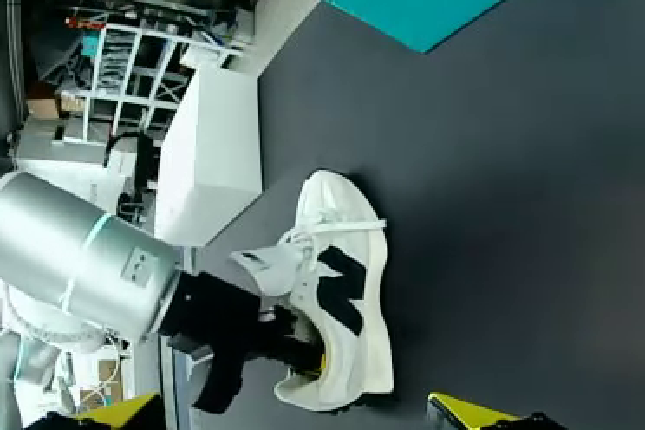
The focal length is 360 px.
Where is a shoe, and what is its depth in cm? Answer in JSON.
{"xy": [326, 264], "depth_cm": 39.0}
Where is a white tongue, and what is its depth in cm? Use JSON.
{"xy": [273, 266], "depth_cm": 36.8}
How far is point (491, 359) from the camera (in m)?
0.29
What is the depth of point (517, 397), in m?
0.26
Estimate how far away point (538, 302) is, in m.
0.25
